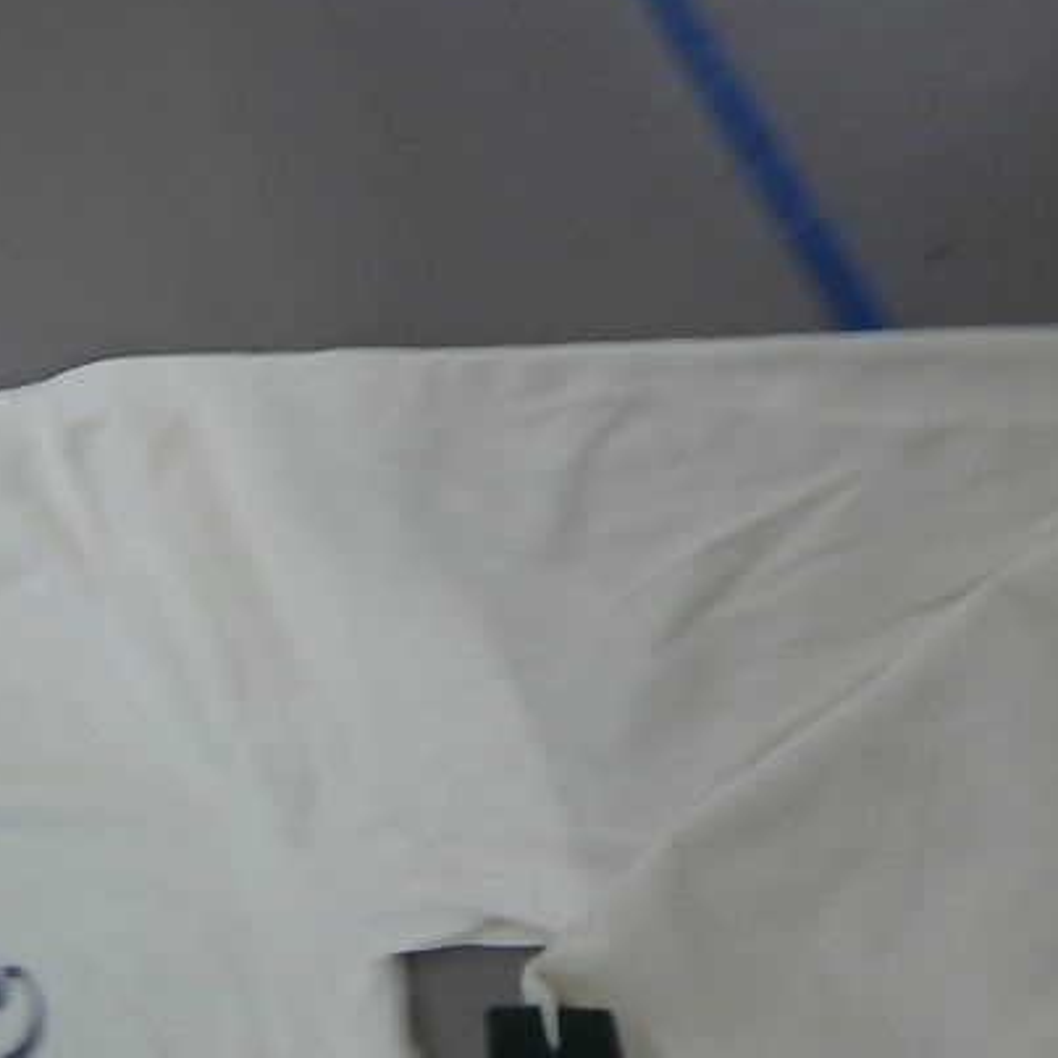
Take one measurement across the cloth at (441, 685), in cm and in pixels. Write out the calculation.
Real span ≈ 14.5 cm
Edge pixels: (441, 353), (441, 943)
Apparent span = 943 − 353 = 590 px
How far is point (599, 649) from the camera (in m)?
0.283
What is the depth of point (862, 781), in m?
0.236
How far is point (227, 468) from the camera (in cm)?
32.9
